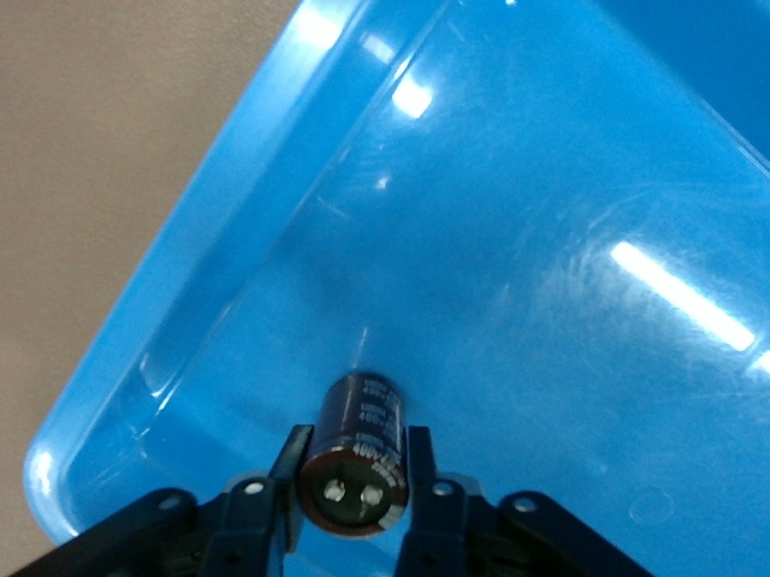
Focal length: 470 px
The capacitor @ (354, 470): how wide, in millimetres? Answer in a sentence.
The capacitor @ (354, 470) has a width of 27 millimetres.
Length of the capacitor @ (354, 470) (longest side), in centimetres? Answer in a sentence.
From one end to the other, the capacitor @ (354, 470) is roughly 5.1 centimetres.
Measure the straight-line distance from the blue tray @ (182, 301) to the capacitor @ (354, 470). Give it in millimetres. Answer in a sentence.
The actual distance between the blue tray @ (182, 301) and the capacitor @ (354, 470) is close to 69 millimetres.
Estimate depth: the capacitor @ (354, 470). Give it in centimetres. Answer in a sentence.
The estimated depth of the capacitor @ (354, 470) from the camera is 12.4 centimetres.
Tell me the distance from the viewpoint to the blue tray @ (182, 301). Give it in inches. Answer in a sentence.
The camera is separated from the blue tray @ (182, 301) by 5.3 inches.
